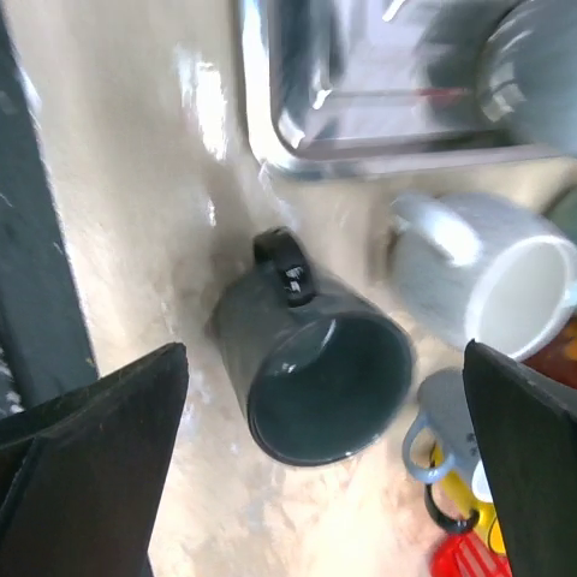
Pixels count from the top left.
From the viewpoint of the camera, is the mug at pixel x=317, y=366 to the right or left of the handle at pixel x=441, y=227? left
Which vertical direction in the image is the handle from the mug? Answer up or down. up
